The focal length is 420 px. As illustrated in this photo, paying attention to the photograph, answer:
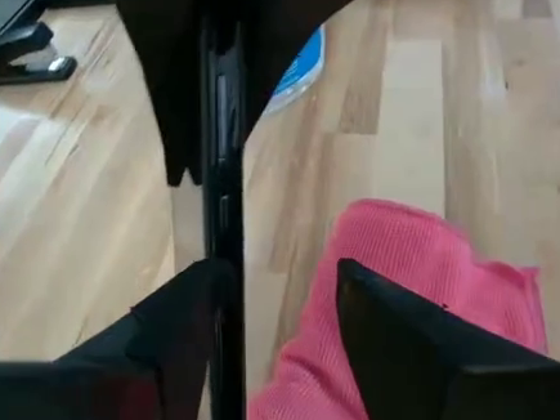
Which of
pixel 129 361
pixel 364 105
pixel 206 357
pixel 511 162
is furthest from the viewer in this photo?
pixel 364 105

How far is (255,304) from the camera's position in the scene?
10.23 inches

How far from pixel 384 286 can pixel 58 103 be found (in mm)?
433

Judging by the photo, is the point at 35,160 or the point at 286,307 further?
the point at 35,160

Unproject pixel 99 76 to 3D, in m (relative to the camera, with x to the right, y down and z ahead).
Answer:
(-0.196, -0.145, 0.433)

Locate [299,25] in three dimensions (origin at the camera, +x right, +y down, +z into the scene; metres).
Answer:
(0.005, -0.046, 0.104)

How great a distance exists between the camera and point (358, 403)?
0.643 feet

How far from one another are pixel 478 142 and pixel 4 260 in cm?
36.6

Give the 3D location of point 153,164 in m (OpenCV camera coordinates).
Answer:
(-0.107, -0.039, 0.343)

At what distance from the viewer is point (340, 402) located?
7.81 inches

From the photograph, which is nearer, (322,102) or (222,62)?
(222,62)

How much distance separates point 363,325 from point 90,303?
24.1cm

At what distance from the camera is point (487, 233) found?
267 mm

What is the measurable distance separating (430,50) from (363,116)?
9.6 centimetres

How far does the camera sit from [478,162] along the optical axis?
29.9 cm

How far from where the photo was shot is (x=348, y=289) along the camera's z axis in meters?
0.093

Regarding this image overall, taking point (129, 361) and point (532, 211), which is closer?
point (129, 361)

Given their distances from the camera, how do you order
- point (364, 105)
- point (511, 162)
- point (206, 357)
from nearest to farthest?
point (206, 357) → point (511, 162) → point (364, 105)

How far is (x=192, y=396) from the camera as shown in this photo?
76 millimetres

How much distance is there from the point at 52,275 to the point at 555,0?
476 mm

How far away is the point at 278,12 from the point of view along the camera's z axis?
0.328ft

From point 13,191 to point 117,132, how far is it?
0.106 m

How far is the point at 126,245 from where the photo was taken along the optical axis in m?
0.298
